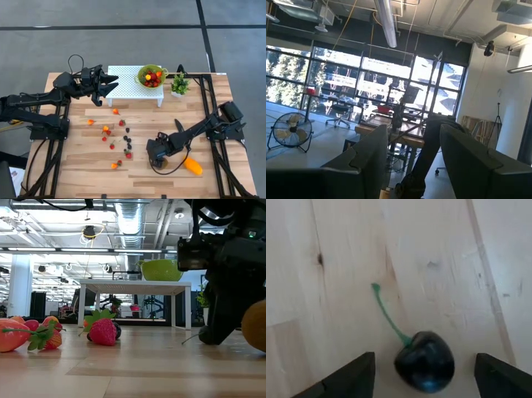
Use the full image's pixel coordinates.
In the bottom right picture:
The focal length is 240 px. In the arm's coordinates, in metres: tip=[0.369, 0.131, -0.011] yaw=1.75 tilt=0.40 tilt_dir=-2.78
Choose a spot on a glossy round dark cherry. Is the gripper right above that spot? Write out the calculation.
Glossy round dark cherry: pixel (424, 363)
Spot straight below the gripper: (427, 362)
Error right in the image ≈ -0.001 m
Error up in the image ≈ 0.001 m
Image right, in the arm's axes = (cos(yaw), sin(yaw)) = (cos(1.75), sin(1.75)) = (-0.178, 0.984)
Image up, in the arm's axes = (-sin(yaw), cos(yaw)) = (-0.984, -0.178)
Move = error right × image right + error up × image up = -0.001 × (-0.178, 0.984) + 0.001 × (-0.984, -0.178) = (-0.001, -0.001) m
Goal = tip + move = (0.369, 0.131) + (-0.001, -0.001) = (0.368, 0.130) m
Distance to move = √((-0.001)² + (-0.001)²) = 0.001 m
Lined up (within 0.02 m)? 0.001 < 0.02, so yes
